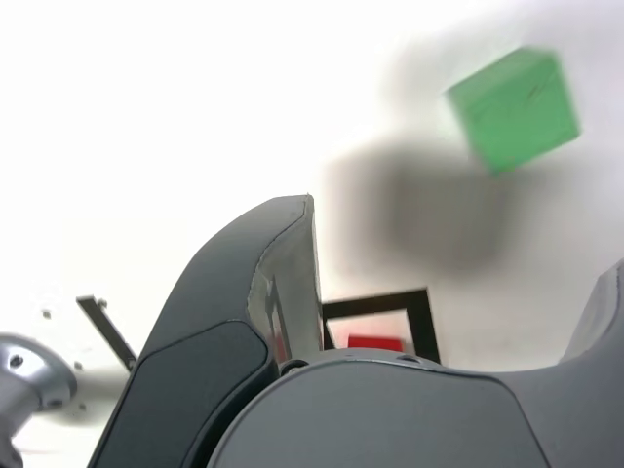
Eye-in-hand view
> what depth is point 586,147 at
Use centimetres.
20.7 centimetres
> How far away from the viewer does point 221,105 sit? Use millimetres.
224 millimetres
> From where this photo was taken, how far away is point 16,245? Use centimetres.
30.4 centimetres
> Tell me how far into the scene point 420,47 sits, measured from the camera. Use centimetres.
19.4 centimetres
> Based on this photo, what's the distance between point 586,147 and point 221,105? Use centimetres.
20.7 centimetres
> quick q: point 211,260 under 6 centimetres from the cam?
Nope
